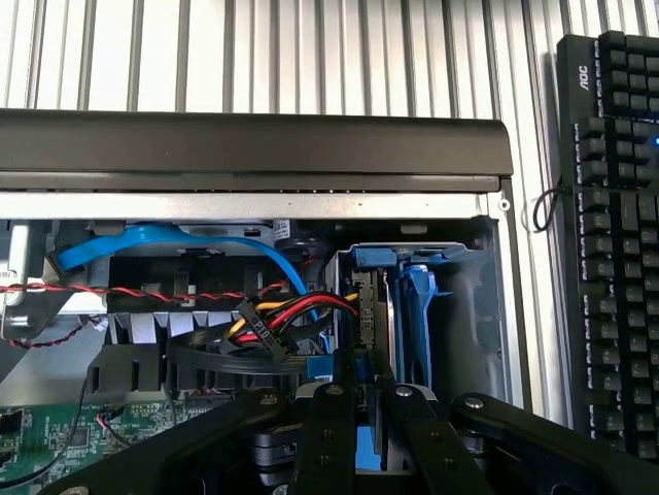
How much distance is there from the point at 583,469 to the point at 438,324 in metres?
0.156

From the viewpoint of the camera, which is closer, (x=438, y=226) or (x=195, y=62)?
(x=438, y=226)

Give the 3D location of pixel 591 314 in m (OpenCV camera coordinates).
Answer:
(0.210, 0.050, 0.321)

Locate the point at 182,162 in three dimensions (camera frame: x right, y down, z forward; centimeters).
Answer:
(-5.8, -3.6, 16.1)

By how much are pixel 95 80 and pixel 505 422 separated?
39.5 cm

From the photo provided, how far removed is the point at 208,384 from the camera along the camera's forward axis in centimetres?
22.4

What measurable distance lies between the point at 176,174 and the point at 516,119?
0.333 meters

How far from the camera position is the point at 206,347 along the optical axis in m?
0.205

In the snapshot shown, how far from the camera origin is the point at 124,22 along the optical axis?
1.160 ft

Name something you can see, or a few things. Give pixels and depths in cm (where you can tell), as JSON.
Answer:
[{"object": "disk", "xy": [417, 299], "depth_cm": 20.2}, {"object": "blue data cable", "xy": [154, 237]}, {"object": "black keyboard", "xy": [618, 237], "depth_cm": 32.9}]

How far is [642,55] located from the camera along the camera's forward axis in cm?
35.4

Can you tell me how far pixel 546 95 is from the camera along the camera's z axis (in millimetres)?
382

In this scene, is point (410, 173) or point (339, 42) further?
point (339, 42)

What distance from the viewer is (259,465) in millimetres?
96

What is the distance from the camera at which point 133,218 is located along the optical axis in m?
0.158

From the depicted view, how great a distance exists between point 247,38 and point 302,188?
0.268 metres

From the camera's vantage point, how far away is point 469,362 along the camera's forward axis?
0.208m

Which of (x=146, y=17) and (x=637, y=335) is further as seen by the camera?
(x=146, y=17)
